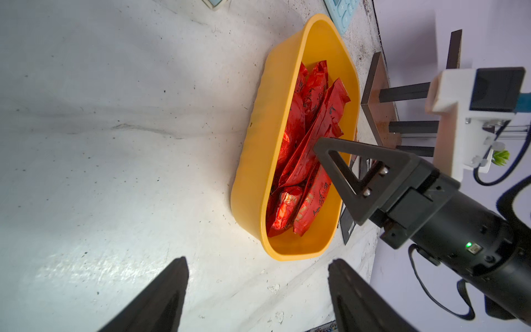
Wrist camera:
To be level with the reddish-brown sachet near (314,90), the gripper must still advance 0.200 meters.
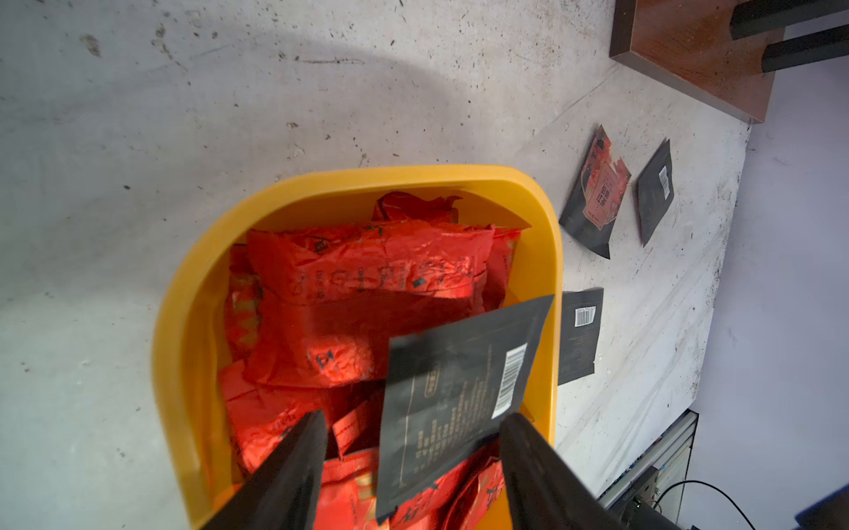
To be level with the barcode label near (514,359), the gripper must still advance 0.041 meters.
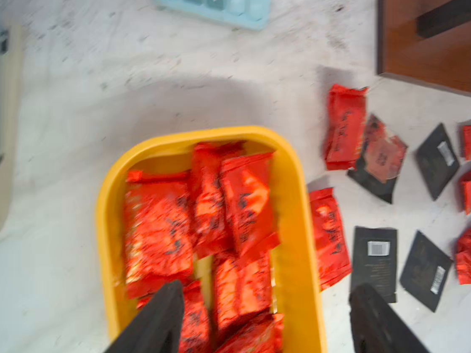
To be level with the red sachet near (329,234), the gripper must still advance 0.183 meters.
